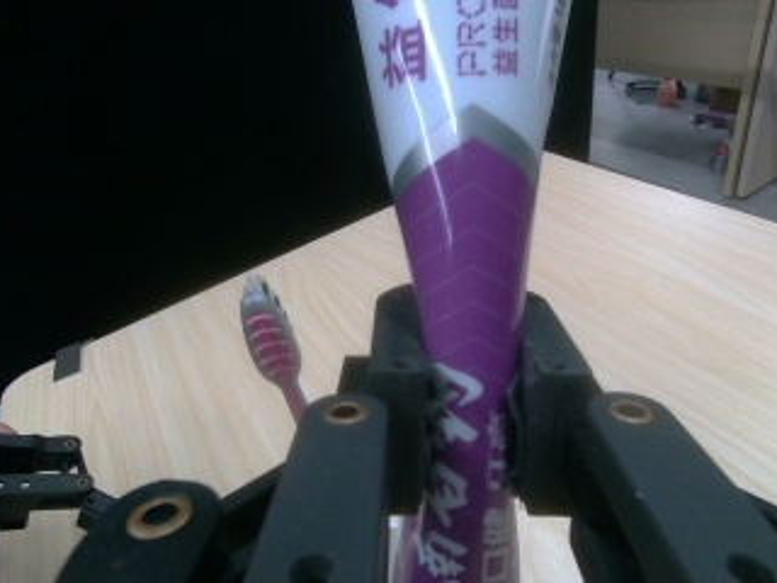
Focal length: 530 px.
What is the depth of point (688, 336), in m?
0.351
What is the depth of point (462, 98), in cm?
7.1
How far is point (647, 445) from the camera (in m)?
0.063
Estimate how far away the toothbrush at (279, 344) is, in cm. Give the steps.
Real span ≈ 1.2 cm
Edge pixels: (253, 354), (294, 340)
Span in pixels = √((294 - 253)² + (354 - 340)²) = 43 px
Depth = focal length × real span / span in pixels = 530 × 1.2 / 43 = 14.8 cm
